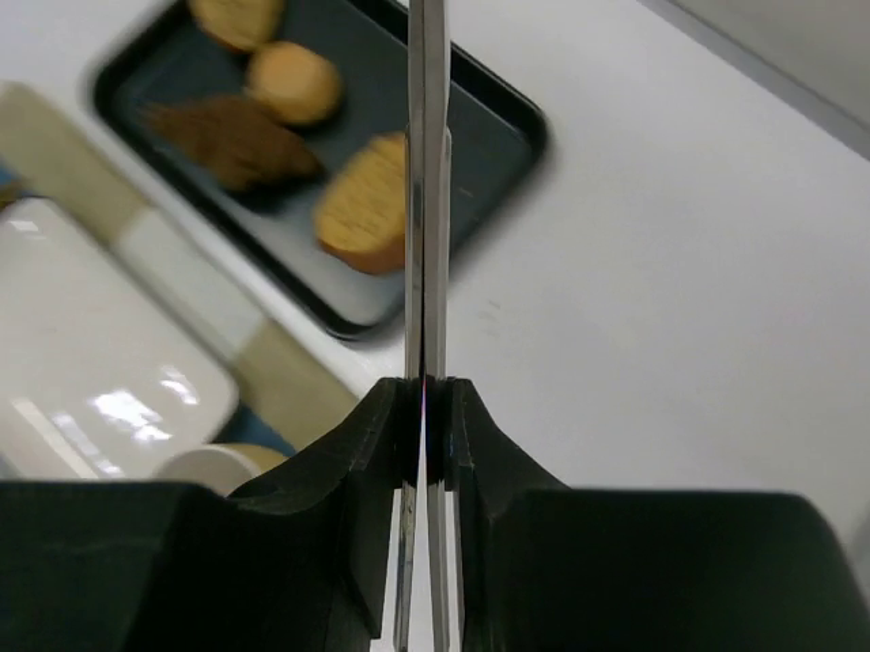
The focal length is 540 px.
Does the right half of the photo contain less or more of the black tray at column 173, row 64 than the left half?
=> Less.
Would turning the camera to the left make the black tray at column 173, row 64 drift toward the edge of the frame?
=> No.
